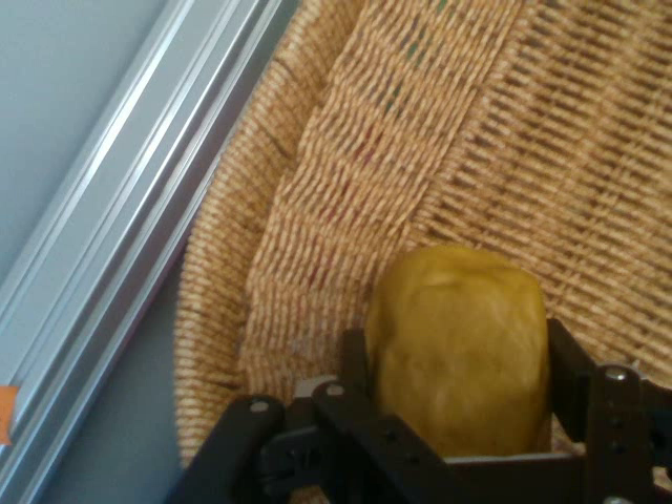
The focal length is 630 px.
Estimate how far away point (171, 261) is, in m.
0.378
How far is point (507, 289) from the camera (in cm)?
16.3
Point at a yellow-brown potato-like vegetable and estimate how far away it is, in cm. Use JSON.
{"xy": [459, 340], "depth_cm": 15.6}
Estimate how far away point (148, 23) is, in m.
0.380
